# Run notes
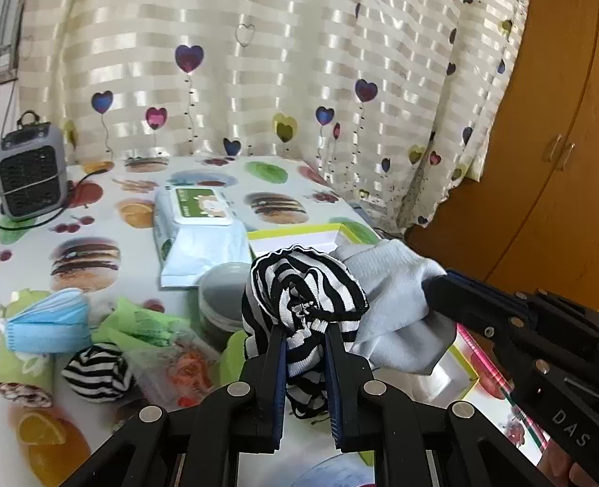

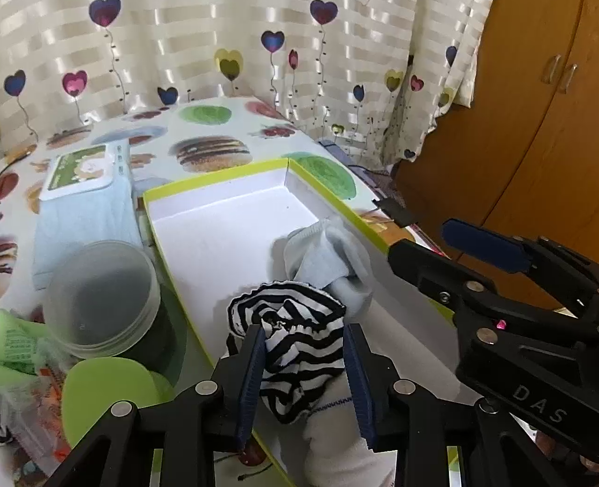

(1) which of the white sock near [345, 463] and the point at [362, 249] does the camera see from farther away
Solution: The point at [362, 249].
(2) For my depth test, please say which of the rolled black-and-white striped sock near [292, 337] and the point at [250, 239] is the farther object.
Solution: The point at [250, 239].
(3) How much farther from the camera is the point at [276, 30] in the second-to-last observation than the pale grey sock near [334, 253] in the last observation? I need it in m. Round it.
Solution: 0.32 m.
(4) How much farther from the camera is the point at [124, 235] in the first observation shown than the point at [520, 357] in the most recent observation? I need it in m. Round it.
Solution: 0.27 m.
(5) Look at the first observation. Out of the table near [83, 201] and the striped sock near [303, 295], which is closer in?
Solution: The striped sock.
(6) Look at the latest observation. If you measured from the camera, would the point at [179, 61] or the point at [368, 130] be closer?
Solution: The point at [179, 61].
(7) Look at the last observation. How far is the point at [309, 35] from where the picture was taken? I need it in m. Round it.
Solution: Approximately 0.53 m.
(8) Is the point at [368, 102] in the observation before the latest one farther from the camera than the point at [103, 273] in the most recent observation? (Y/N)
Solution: Y.
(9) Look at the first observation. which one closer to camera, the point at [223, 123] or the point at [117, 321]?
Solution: The point at [117, 321].
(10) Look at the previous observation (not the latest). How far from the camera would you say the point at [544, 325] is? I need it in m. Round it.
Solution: Approximately 0.10 m.
